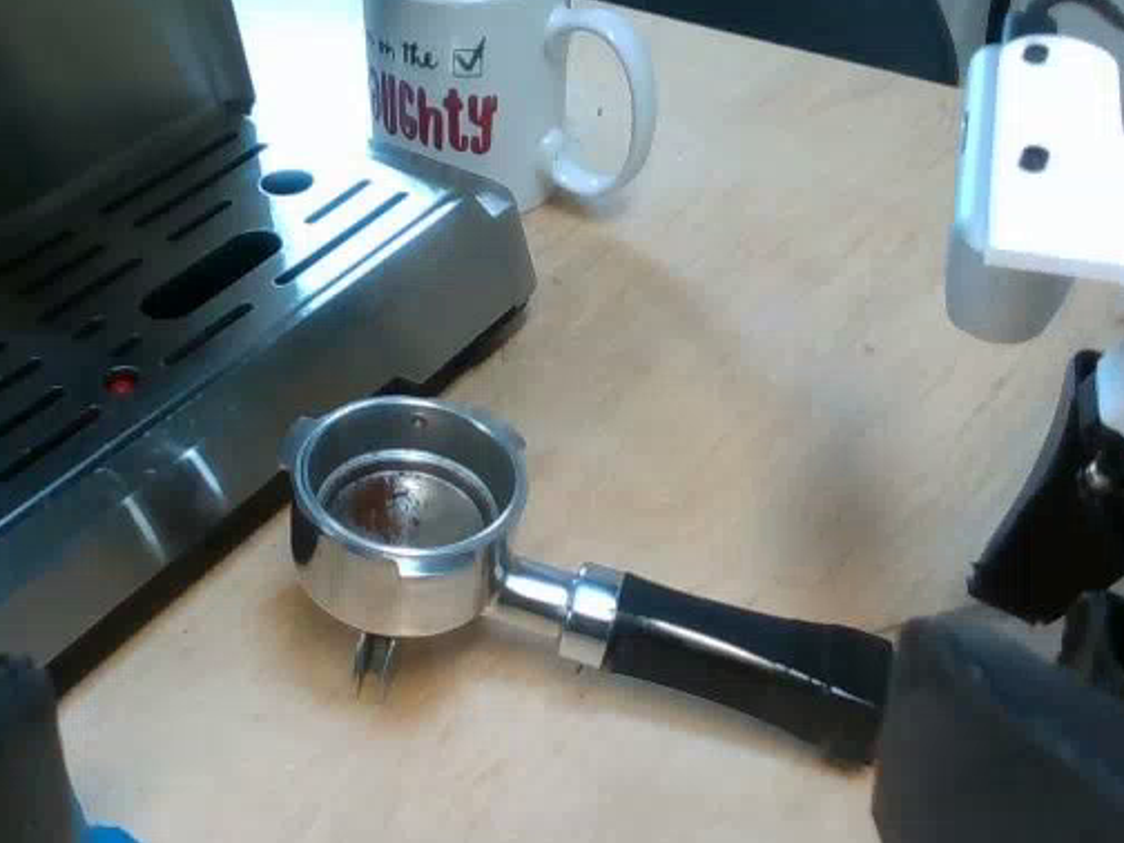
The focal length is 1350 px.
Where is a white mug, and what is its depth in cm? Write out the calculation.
Position in the image: (471, 21)
Endpoints: (368, 74), (648, 54)
Size in the image = sqrt((648 - 368)**2 + (74 - 54)**2) = 281 px
Real size ~ 11.0 cm
Depth = focal length * real size / size in the image = 1350 * 11.0 / 281 = 52.8 cm
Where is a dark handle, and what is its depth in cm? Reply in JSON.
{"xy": [812, 681], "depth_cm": 33.1}
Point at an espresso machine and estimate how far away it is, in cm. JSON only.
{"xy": [30, 299], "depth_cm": 41.7}
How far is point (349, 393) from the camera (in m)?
0.415
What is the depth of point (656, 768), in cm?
34.7
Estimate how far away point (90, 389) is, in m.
0.381
